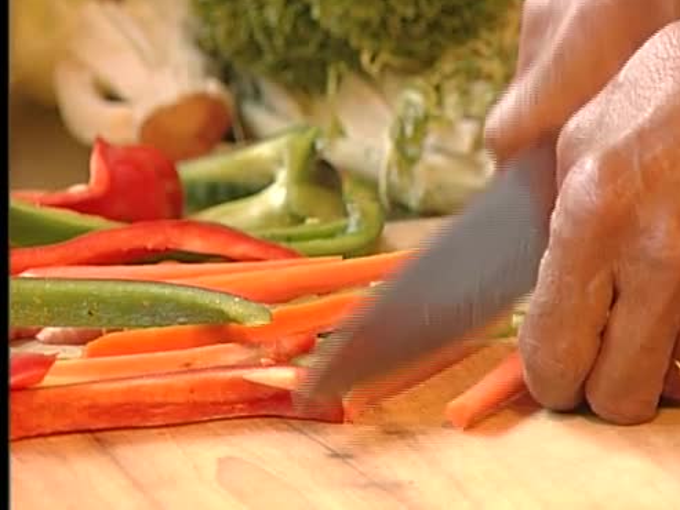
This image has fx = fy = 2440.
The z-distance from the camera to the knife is 89.5 centimetres.
